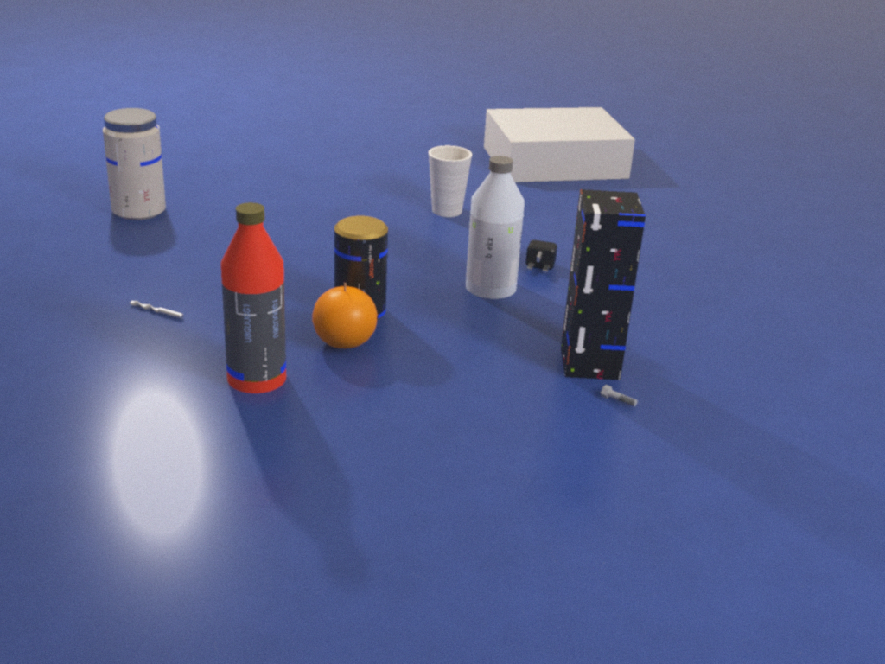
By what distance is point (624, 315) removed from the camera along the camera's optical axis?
1.229 m

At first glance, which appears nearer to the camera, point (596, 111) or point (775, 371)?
point (775, 371)

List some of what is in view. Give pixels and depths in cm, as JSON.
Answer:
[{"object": "bottle", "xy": [253, 305], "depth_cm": 115.4}]

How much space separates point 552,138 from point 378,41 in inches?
35.46

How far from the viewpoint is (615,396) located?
1.227 metres

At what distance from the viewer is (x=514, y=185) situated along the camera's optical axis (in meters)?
1.388

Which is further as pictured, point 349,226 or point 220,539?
point 349,226

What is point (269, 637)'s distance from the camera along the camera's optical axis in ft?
2.923

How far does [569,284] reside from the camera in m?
1.270

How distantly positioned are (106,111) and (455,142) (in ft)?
2.149

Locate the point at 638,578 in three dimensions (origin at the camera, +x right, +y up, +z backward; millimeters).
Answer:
(177, -223, -975)

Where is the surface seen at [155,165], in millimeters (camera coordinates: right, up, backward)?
(-418, 242, -1572)

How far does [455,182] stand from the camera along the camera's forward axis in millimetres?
1635

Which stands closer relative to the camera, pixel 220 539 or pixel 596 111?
pixel 220 539

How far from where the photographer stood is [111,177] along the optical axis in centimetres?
157.0

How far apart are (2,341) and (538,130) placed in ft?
3.098

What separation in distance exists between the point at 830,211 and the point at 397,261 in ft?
2.448

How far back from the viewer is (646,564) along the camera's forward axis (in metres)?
0.993
